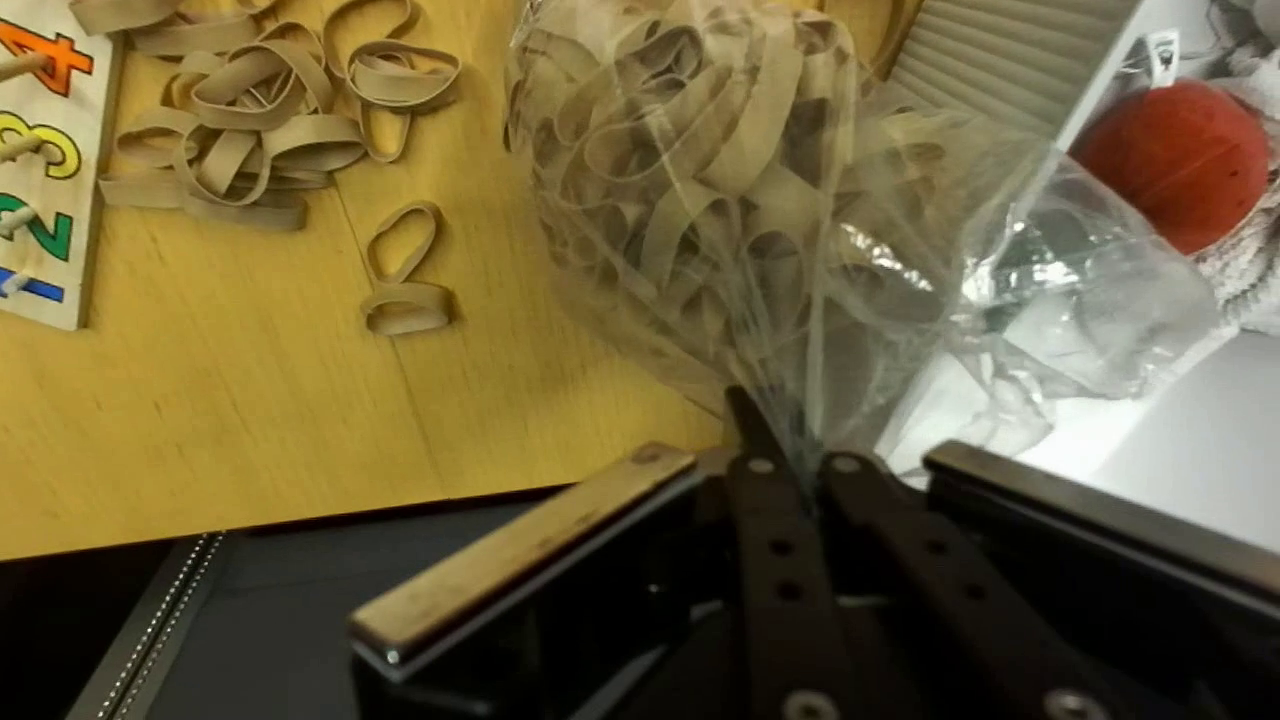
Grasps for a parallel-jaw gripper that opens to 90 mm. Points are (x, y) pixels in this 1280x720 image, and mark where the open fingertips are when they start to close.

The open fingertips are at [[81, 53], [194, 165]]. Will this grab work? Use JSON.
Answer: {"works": false, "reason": "finger_hits_object"}

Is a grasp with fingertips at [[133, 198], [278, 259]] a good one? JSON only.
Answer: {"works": false, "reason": "misses"}

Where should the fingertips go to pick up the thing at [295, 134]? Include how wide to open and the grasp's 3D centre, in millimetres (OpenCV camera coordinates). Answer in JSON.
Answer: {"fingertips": [[221, 55], [277, 211]], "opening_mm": 73, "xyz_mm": [-181, -104, 343]}

